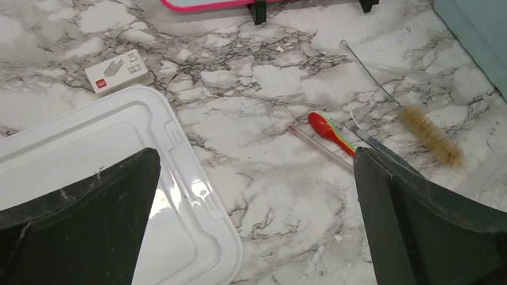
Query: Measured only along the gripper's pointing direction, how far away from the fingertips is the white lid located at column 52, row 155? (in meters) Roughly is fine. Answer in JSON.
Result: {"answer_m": 0.09}
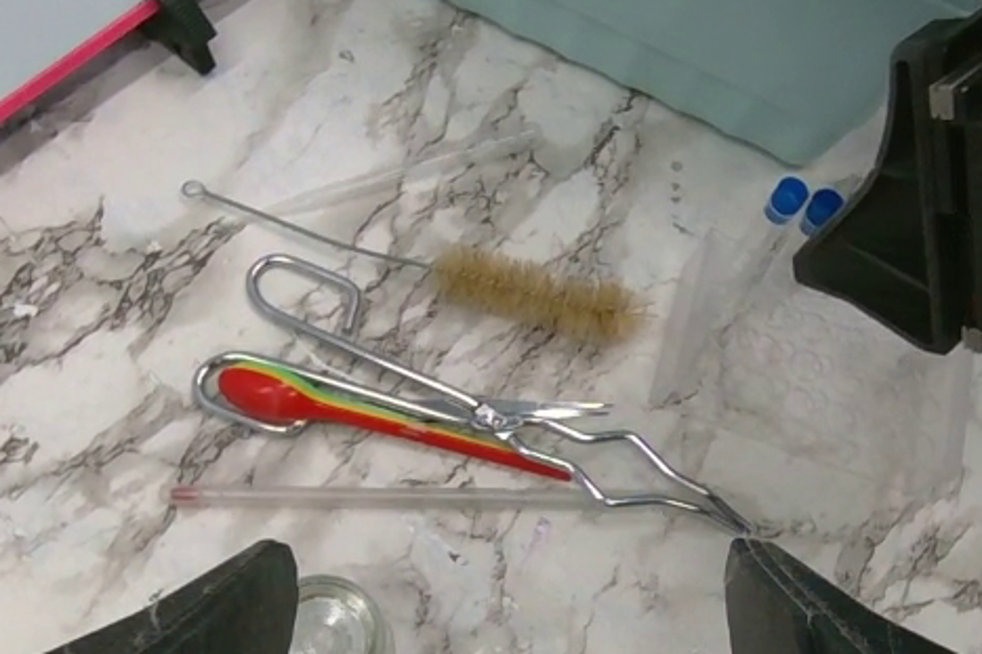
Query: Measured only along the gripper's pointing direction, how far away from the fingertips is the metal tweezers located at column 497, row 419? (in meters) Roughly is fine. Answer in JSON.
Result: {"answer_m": 0.17}
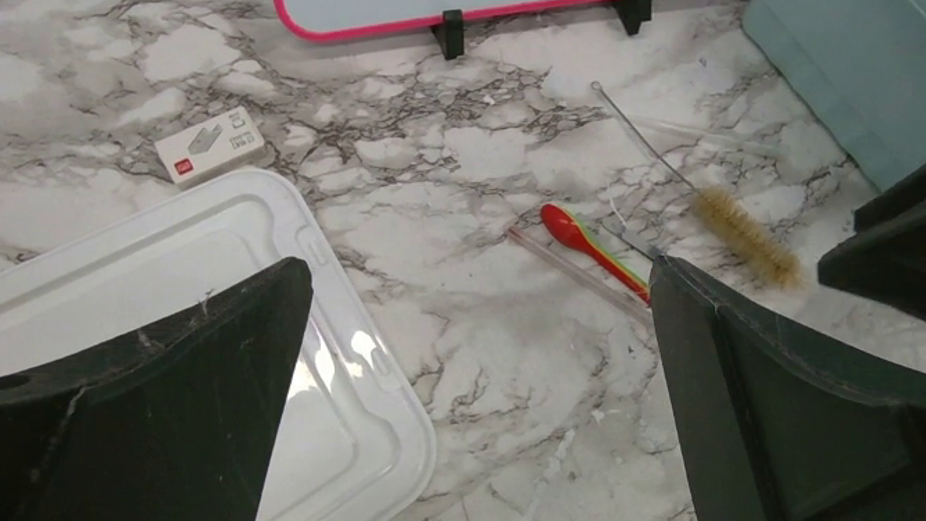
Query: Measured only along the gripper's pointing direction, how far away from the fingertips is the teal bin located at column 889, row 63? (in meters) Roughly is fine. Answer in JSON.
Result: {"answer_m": 0.24}
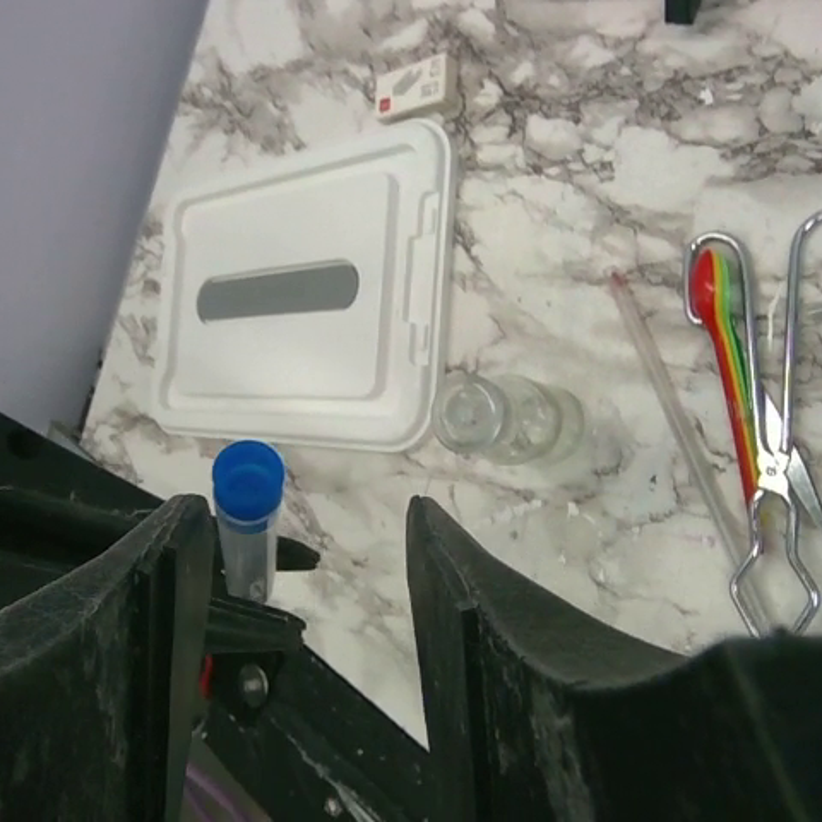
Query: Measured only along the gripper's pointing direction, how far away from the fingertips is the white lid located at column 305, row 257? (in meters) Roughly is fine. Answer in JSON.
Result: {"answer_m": 0.35}
